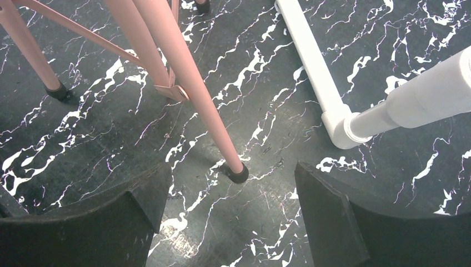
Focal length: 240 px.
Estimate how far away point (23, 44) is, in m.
0.200
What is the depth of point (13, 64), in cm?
30.4
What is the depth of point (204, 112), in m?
0.163
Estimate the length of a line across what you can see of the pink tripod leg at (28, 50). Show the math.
Actual size: about 1.5 cm
Opposite edges: (23, 54), (38, 45)
Size in pixels = sqrt((38 - 23)^2 + (54 - 45)^2) = 17 px
